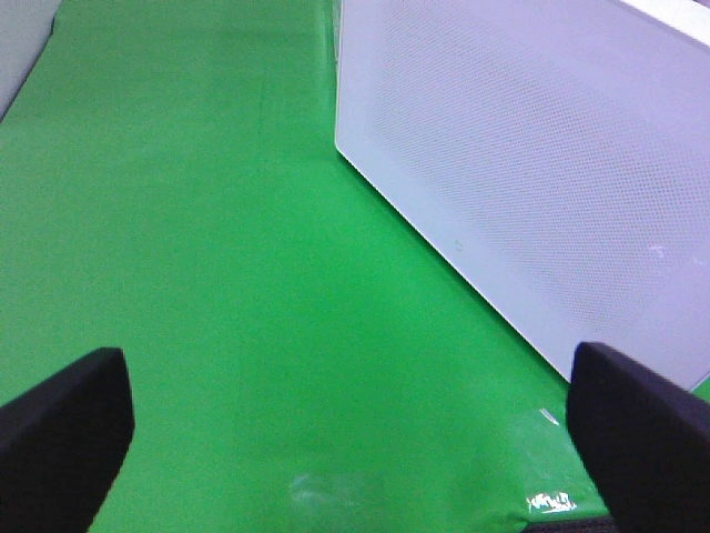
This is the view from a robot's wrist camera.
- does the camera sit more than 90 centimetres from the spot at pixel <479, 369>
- no
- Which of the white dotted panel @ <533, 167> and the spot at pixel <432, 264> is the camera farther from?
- the spot at pixel <432, 264>
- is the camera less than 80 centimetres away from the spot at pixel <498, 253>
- yes
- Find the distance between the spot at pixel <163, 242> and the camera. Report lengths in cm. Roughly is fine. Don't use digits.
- forty-seven centimetres
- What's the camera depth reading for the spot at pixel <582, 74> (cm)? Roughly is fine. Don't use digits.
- twenty-eight centimetres
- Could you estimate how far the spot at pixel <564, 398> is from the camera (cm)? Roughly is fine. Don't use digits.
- thirty-nine centimetres
